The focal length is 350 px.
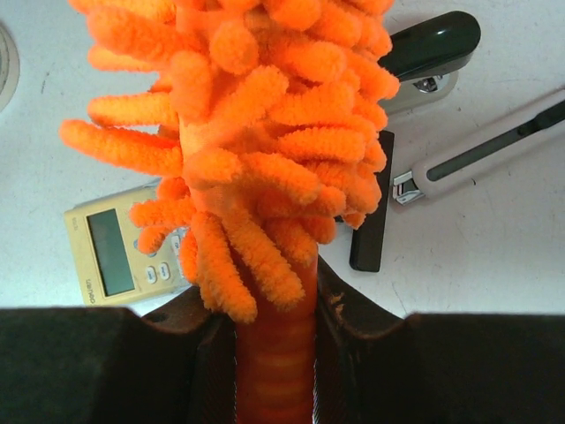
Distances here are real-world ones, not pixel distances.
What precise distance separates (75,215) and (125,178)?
1.73 inches

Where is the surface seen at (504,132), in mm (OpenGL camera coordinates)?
(153, 57, -237)

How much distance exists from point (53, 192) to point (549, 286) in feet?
1.22

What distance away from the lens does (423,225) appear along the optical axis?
249 mm

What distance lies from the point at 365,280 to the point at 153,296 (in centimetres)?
15.3

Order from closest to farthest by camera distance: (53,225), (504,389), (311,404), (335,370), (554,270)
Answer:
1. (504,389)
2. (335,370)
3. (311,404)
4. (554,270)
5. (53,225)

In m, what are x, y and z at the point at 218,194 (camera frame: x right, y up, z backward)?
(-0.014, 0.005, -0.079)

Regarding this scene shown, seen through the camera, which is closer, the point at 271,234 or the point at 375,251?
the point at 271,234

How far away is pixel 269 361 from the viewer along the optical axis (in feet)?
0.29

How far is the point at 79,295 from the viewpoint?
0.867ft

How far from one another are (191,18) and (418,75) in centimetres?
17.4

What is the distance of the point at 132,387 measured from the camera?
3.6 cm

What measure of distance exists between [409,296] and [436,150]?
10.6cm

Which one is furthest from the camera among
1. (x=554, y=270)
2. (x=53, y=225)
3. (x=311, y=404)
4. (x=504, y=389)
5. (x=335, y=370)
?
(x=53, y=225)

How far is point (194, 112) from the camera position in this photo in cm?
7.3

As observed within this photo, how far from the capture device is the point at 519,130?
238 millimetres

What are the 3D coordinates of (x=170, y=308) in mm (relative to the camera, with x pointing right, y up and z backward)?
(-26, -22, -82)

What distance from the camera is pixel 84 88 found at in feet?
0.89

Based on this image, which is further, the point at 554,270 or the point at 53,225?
the point at 53,225

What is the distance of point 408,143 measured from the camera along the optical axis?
252mm

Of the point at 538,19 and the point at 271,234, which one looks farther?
the point at 538,19

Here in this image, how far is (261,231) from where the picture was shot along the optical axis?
83 millimetres

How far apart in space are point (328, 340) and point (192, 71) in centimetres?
6.2
